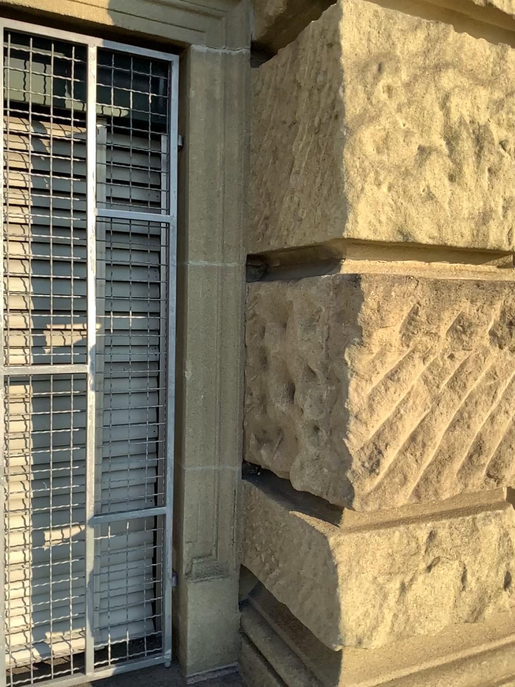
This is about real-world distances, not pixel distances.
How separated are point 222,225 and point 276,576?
0.84m

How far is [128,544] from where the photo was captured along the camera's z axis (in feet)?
4.97

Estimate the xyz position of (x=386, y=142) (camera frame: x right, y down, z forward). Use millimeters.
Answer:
(242, -361, 1060)

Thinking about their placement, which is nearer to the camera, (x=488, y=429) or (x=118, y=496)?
(x=488, y=429)

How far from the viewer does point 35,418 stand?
1.37 meters

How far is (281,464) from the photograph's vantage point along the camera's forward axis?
128cm

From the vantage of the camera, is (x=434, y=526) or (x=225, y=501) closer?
(x=434, y=526)

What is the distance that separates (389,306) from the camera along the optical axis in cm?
104

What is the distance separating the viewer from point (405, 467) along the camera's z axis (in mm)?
1087

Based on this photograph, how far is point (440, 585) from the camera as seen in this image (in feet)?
3.74

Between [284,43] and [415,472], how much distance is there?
3.22 ft

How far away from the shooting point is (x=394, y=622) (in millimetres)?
1095

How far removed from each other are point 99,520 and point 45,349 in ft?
1.53

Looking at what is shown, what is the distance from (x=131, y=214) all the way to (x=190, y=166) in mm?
194

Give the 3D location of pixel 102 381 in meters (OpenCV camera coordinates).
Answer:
(-0.38, 0.11, 1.39)

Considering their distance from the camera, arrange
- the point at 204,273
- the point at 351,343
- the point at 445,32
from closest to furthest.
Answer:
the point at 351,343, the point at 445,32, the point at 204,273

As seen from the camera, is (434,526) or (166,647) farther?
(166,647)

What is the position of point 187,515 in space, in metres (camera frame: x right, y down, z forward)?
(-0.17, 0.45, 1.44)

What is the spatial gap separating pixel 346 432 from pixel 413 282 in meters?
0.31

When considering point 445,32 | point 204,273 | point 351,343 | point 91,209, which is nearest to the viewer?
point 351,343

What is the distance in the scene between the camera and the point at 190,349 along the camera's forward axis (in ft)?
4.67

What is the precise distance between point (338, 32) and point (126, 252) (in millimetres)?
706

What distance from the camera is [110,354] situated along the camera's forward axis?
142 cm
